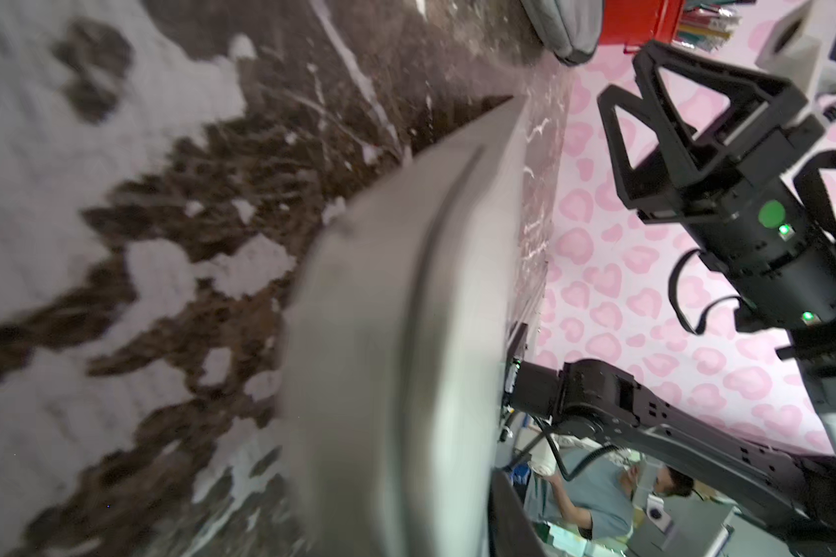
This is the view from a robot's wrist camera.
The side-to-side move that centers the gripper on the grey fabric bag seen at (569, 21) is 80 mm to the right.
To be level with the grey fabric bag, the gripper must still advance 225 mm.
